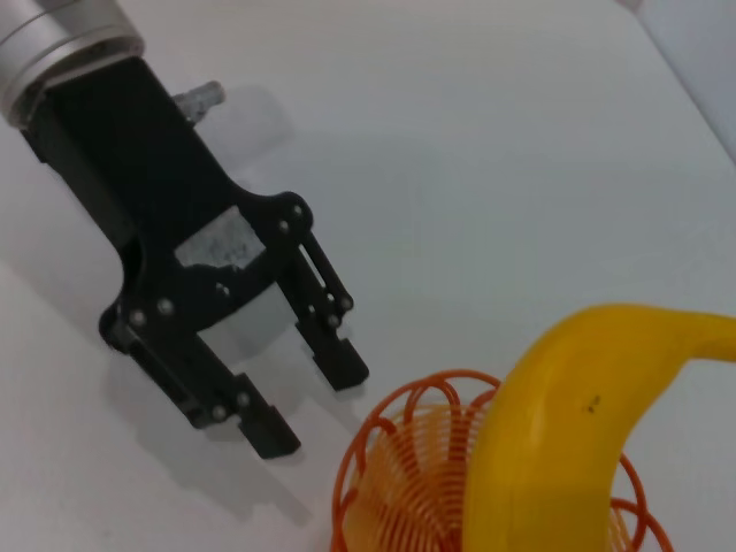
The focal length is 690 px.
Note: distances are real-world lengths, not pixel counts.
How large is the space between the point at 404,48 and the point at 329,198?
0.510 feet

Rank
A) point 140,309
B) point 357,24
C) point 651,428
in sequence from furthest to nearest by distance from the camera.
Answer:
1. point 357,24
2. point 651,428
3. point 140,309

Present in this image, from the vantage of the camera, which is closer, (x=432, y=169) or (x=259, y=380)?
(x=259, y=380)

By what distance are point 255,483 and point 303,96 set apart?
236 millimetres

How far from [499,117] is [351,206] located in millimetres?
139

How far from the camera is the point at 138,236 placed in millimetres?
234

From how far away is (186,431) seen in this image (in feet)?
0.894

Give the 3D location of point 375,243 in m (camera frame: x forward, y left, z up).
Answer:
(0.356, 0.000, 0.018)

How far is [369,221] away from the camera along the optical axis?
36.4 cm

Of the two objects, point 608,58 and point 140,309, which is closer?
point 140,309

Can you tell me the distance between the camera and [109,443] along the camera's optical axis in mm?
262

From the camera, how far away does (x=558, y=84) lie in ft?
1.598

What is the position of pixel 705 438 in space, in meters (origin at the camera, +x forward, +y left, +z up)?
(0.334, -0.156, -0.077)

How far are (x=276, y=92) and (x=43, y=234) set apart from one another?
0.159m

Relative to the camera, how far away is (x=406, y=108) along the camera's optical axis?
0.429m

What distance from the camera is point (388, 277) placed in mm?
344

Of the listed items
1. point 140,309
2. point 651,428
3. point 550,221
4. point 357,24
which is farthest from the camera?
point 357,24

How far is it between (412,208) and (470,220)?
34mm

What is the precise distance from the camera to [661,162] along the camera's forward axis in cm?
46.1

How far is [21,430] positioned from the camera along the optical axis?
10.13 inches

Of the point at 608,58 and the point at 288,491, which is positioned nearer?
the point at 288,491

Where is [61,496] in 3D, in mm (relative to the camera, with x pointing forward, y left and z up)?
(247, 110, -77)
